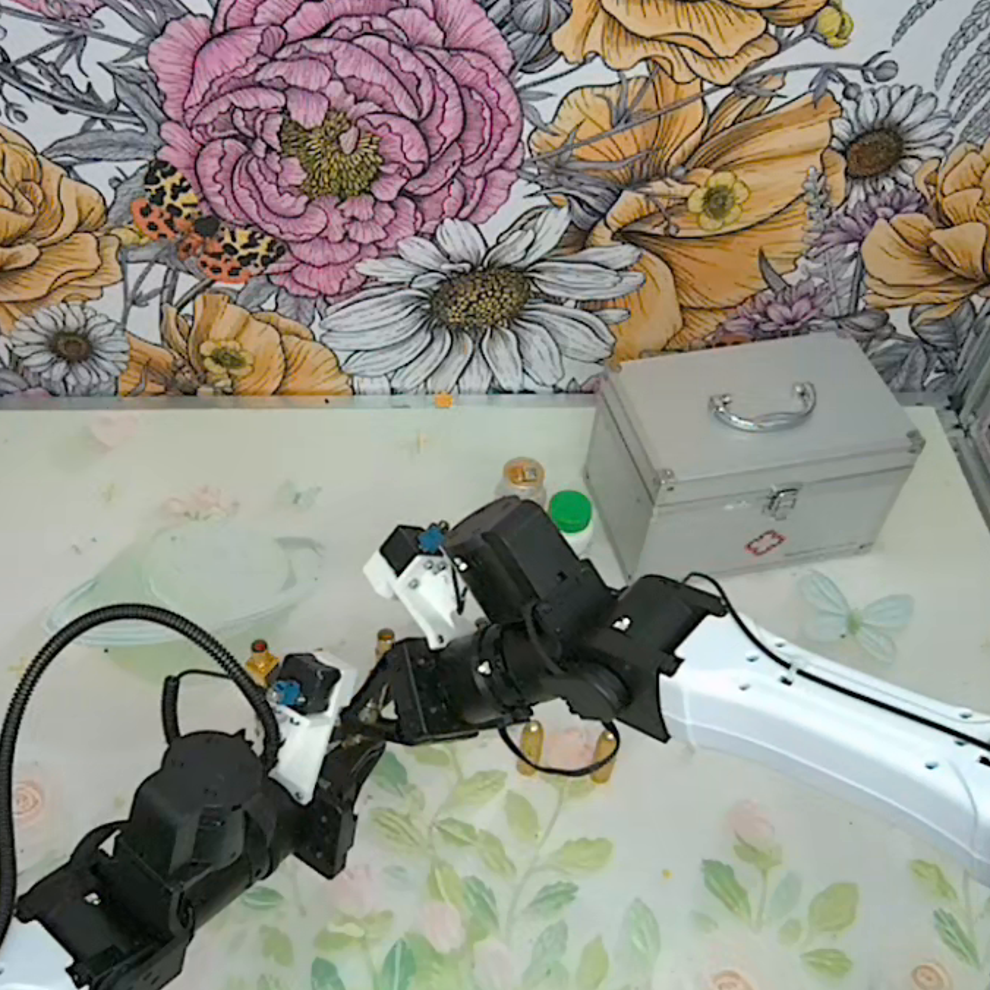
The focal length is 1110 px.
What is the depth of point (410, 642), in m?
0.719
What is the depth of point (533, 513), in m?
0.652
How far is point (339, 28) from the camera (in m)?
0.953
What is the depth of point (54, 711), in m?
0.686
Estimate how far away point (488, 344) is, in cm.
122.8
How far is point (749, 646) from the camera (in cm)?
57.6
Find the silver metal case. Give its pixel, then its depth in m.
(793, 454), 1.018 m
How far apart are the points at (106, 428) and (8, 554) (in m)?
0.187
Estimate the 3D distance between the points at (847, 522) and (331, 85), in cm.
62.5
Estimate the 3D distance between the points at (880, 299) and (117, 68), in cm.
79.8
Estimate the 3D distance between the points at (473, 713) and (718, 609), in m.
0.185
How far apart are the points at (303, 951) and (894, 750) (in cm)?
52.2
